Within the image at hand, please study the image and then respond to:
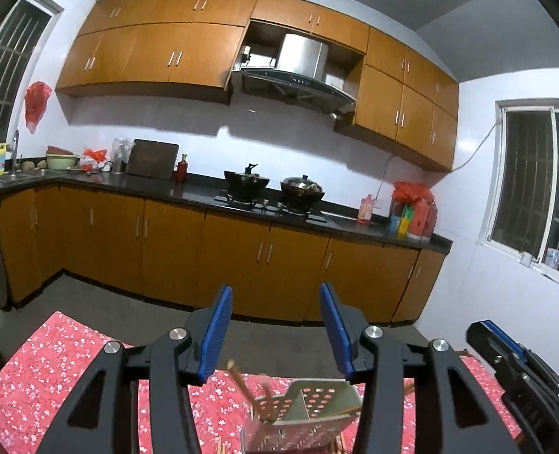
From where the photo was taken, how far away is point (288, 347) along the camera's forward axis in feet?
4.304

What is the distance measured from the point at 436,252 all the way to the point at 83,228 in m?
2.650

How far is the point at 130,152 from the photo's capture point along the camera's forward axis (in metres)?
1.520

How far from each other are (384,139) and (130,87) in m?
2.002

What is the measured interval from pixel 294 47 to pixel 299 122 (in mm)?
628

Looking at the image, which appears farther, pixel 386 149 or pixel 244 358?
pixel 386 149

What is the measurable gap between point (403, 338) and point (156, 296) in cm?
191.7

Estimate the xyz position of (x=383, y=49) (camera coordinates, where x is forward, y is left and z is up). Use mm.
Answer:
(1316, -841, 1436)

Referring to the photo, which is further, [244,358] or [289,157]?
[289,157]

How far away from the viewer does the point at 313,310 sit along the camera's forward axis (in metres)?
1.534

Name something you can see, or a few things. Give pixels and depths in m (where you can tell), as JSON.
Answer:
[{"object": "holder", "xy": [300, 418]}, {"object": "chopstick", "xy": [242, 386], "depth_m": 0.140}]

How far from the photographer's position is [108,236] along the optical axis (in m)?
1.181

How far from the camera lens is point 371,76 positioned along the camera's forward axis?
137.5 cm

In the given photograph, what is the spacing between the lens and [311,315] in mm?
1540

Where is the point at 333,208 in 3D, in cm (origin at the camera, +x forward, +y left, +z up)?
(194.7, -45.9, 15.6)

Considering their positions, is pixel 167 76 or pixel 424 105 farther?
pixel 424 105

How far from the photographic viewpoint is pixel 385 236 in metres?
1.527

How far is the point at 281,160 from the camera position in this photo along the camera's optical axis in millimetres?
1800
